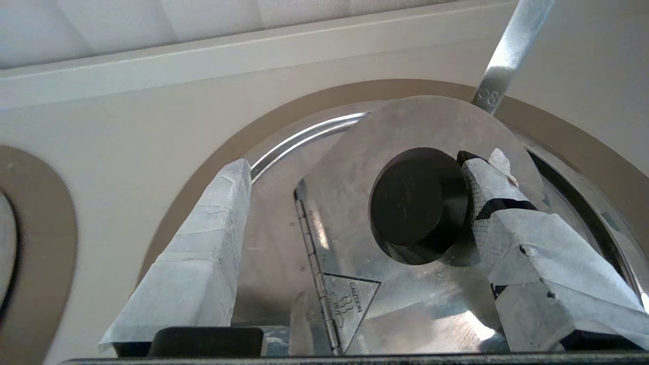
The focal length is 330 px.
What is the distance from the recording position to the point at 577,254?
2.92 inches

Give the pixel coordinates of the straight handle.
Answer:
[509,51]

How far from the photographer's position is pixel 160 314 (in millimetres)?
63

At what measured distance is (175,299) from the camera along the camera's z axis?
0.217 ft

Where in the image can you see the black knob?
[418, 202]

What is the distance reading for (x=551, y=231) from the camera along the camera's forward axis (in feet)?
0.264
